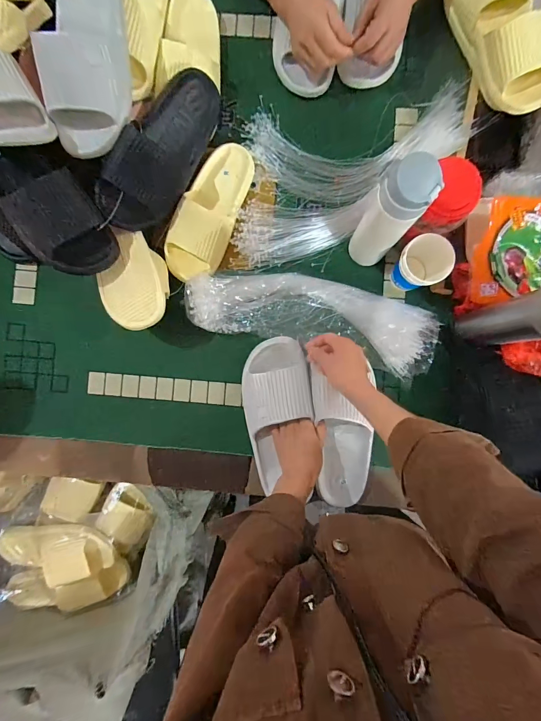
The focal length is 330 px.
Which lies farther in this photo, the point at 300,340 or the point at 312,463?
the point at 300,340

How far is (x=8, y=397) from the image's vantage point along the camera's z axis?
0.61m

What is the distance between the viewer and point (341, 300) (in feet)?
1.86

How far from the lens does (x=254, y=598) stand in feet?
0.98

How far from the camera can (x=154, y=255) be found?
54.5cm

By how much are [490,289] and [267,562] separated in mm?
505

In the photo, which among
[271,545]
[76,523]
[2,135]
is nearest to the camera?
[271,545]

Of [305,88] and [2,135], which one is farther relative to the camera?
[305,88]

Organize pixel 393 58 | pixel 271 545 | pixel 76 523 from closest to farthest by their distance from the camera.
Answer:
pixel 271 545 → pixel 393 58 → pixel 76 523

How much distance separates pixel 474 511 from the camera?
0.920 feet

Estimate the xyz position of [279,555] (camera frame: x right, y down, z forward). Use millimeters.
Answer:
(10, 207, 355)

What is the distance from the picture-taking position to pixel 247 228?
0.58 metres

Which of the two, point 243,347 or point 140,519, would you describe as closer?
point 243,347

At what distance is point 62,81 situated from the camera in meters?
0.45

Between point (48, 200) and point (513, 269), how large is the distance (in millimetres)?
680

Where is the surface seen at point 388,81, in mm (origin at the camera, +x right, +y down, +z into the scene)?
(217, -512, 614)

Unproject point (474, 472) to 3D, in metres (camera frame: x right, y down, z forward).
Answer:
(0.179, 0.099, 0.294)

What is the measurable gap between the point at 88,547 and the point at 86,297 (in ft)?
1.63

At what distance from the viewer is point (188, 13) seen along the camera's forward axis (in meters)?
0.57

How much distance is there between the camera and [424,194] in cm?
37.0

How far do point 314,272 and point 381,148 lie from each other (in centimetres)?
24.0

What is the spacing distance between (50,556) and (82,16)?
34.02 inches

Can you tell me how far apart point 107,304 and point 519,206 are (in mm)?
631
